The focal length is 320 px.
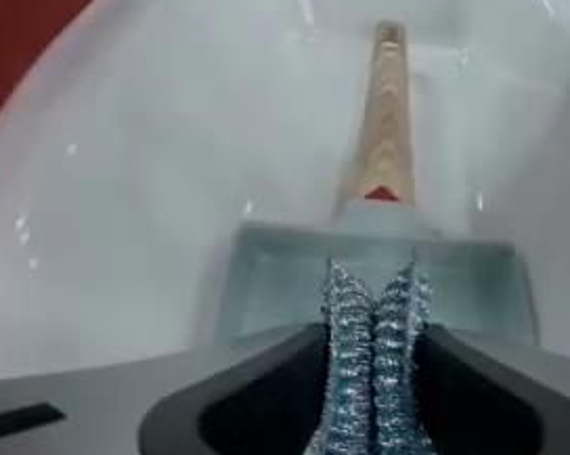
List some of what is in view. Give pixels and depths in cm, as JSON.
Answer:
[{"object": "pan", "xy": [474, 286], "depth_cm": 16.4}, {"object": "steel-wool scrubber", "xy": [361, 395], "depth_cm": 9.6}, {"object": "wooden handle", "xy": [384, 107], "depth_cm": 17.5}]

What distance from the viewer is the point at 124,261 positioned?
157mm

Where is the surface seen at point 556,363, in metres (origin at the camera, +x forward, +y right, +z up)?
(0.060, 0.066, -0.039)

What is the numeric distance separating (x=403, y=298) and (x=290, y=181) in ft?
0.433

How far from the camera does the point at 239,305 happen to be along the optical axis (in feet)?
0.609

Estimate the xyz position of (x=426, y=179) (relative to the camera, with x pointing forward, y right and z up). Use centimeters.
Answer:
(20.0, 9.6, 3.2)

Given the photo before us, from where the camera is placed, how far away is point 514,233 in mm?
154

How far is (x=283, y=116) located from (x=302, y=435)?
20.3 cm

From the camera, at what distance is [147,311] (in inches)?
6.50

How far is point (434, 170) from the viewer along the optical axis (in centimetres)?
20.0

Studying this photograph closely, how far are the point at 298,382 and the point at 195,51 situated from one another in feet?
0.618

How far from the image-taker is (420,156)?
207 mm

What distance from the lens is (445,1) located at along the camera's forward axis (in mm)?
199

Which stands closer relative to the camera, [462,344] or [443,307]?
[462,344]

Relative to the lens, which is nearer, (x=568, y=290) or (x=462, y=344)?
(x=462, y=344)

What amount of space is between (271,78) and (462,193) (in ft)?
0.562

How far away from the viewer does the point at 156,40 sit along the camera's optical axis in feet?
0.531

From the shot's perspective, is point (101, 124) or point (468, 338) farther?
point (101, 124)
